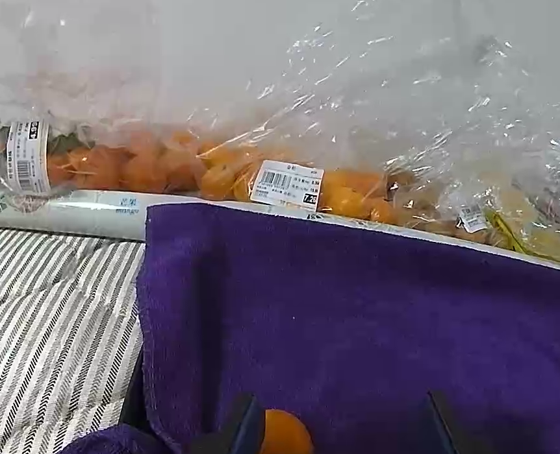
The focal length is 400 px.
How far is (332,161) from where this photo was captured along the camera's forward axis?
0.336 meters

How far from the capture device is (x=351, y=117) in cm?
33.2

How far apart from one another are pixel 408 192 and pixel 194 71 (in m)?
0.209

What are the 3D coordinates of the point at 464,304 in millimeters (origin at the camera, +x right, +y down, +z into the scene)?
(125, 51, 247)

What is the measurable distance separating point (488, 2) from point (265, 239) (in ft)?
1.112

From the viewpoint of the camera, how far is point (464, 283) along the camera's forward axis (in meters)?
0.253

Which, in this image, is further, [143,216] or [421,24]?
[421,24]

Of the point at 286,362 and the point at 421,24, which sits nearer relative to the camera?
the point at 286,362

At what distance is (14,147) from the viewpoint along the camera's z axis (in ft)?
0.764

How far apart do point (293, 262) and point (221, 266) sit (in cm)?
4.5

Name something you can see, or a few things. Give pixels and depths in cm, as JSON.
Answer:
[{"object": "purple towel", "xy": [382, 315], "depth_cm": 22.9}, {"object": "white roll", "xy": [50, 211], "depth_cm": 25.9}]

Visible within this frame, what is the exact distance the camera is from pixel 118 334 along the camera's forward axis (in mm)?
199

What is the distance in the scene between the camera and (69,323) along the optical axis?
0.200 metres

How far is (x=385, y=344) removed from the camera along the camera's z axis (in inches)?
8.21

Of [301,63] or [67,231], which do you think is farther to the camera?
[301,63]

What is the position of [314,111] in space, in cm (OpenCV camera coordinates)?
(2.6, -9.9, 32.9)

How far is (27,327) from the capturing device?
0.192 meters

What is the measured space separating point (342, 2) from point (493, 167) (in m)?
0.195
